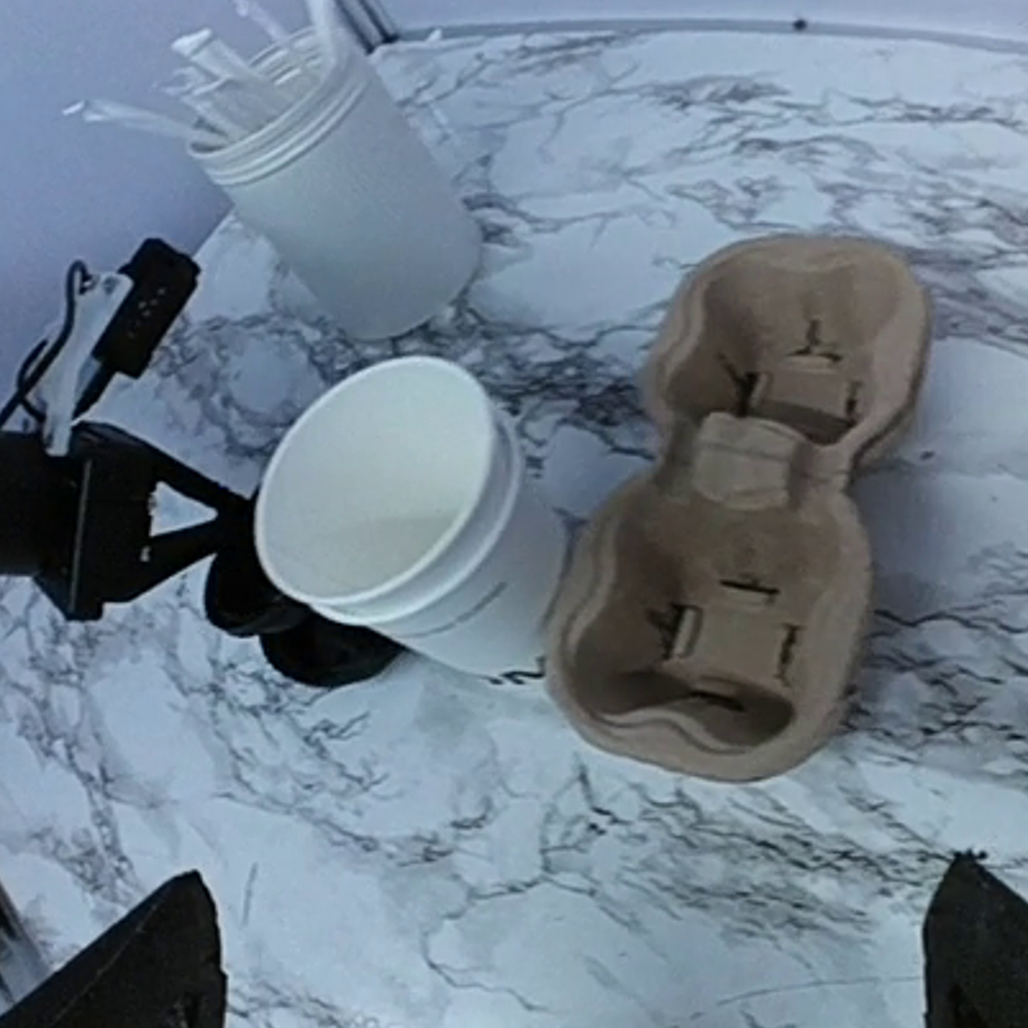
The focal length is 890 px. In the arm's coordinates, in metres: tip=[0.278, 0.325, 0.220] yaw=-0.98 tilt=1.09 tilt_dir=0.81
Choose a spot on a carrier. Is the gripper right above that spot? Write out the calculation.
Carrier: at (757, 514)
Going straight down, the gripper lands at: (812, 964)
Offset right in the image ≈ 0.006 m, after correcting for the viewing angle (in raw pixels, the point is left of the landing spot)
Offset up in the image ≈ 0.147 m
Image right, in the arm's axes = (cos(yaw), sin(yaw)) = (cos(-0.98), sin(-0.98)) = (0.557, -0.830)
Image up, in the arm's axes = (-sin(yaw), cos(yaw)) = (0.830, 0.557)
Move = offset right × image right + offset up × image up = 0.006 × (0.557, -0.830) + 0.147 × (0.830, 0.557) = (0.125, 0.077) m
Goal = tip + move = (0.278, 0.325) + (0.125, 0.077) = (0.403, 0.402) m
Length of the move = √(0.125² + 0.077²) = 0.147 m
Lined up (within 0.02 m)? 0.147 ≥ 0.02, so no
